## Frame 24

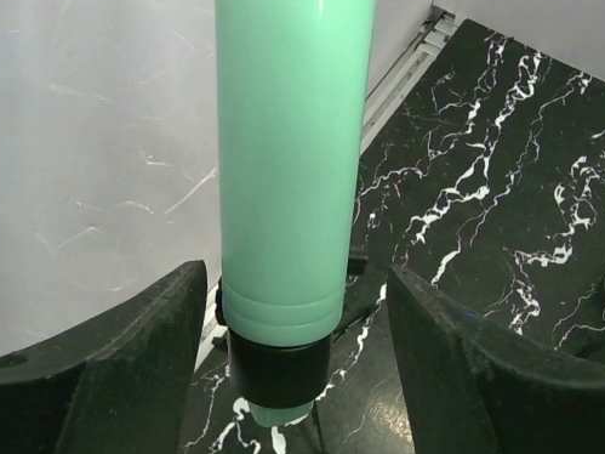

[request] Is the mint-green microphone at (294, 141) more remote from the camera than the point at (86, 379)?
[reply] Yes
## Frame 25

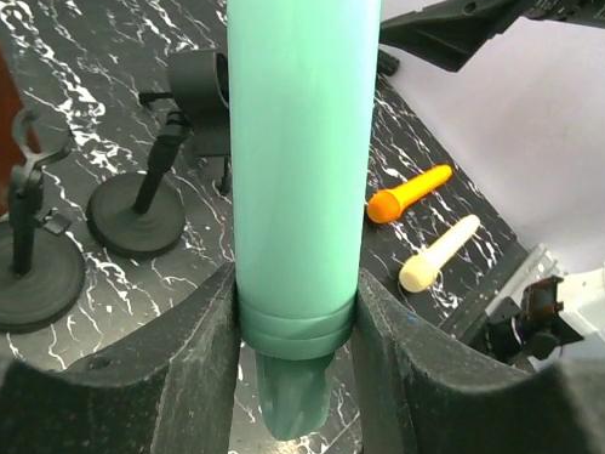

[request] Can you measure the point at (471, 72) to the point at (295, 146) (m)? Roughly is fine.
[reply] 0.88
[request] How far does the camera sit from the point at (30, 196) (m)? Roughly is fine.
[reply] 0.33
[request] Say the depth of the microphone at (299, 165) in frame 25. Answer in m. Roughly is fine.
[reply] 0.10
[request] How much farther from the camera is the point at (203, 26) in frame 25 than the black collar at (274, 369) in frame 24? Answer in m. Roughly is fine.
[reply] 0.66
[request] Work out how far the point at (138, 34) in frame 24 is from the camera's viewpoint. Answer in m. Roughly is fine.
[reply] 0.25
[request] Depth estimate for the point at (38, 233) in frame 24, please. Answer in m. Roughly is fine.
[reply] 0.27
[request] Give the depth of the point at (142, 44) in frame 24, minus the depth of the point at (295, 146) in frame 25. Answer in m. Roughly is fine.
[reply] 0.16
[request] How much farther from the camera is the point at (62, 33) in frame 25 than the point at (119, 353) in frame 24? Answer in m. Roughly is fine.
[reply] 0.55
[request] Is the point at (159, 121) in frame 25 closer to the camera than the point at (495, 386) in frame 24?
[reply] No
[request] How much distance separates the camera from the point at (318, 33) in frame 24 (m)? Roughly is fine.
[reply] 0.09
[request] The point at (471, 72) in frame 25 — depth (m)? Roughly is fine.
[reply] 0.87
